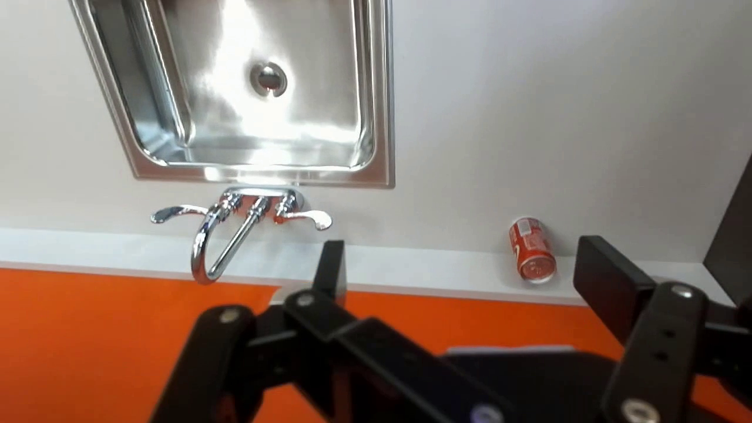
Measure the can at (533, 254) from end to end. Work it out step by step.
Actual span ≈ 11.5 cm
Edge pixels: (524, 217), (540, 283)
Apparent span = √((540 − 524)² + (283 − 217)²) = 68 px
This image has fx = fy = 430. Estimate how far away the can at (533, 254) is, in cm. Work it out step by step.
Depth = focal length × actual span / apparent span = 430 × 11.5 / 68 = 72.7 cm
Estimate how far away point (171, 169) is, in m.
0.769
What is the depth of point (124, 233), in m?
0.867
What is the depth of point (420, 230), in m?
0.773
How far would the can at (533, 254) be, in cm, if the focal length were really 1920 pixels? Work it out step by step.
Depth = focal length × actual span / apparent span = 1920 × 11.5 / 68 = 324.7 cm
